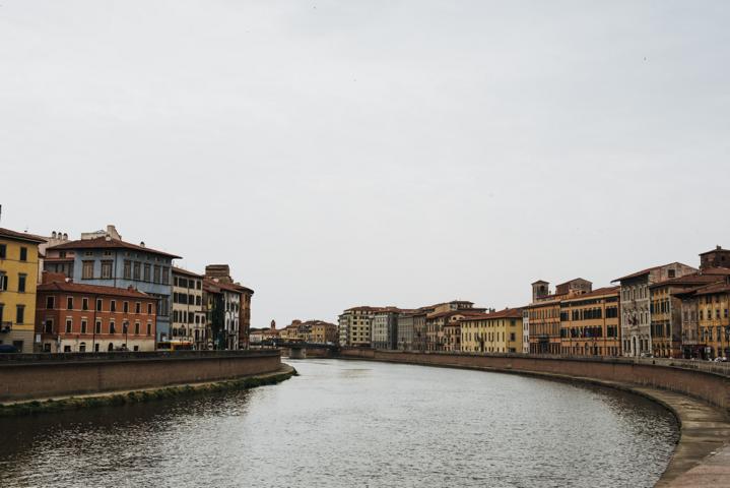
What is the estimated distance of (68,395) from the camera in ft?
192

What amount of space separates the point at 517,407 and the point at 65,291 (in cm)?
4520

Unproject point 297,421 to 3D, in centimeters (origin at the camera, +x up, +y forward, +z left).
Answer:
(-1289, 5684, 487)

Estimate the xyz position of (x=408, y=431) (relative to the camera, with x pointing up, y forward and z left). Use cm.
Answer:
(-1254, 5231, -292)

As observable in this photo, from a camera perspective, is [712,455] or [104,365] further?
[104,365]

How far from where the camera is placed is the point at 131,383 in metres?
67.2

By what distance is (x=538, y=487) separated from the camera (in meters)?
34.1

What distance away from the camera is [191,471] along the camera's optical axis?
3675 centimetres

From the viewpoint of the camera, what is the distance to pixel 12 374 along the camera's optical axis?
53.6 meters

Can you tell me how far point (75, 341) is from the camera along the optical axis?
3110 inches

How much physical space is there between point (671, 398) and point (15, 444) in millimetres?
52167

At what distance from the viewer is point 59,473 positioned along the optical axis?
34969mm

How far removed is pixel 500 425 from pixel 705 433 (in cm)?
1602

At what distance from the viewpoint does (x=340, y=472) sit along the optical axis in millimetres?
37438

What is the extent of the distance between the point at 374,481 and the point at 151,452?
12.9 m

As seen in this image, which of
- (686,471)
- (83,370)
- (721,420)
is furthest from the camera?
(83,370)

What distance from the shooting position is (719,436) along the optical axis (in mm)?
41406

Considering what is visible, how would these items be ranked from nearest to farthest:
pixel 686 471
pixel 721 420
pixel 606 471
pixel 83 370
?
pixel 686 471
pixel 606 471
pixel 721 420
pixel 83 370

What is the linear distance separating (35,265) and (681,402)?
191 ft

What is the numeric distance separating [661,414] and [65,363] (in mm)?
45469

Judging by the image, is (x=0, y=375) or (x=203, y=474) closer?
(x=203, y=474)

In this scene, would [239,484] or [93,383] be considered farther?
[93,383]

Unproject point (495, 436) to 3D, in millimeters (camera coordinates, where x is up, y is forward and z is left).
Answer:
(-12319, 50031, -8386)
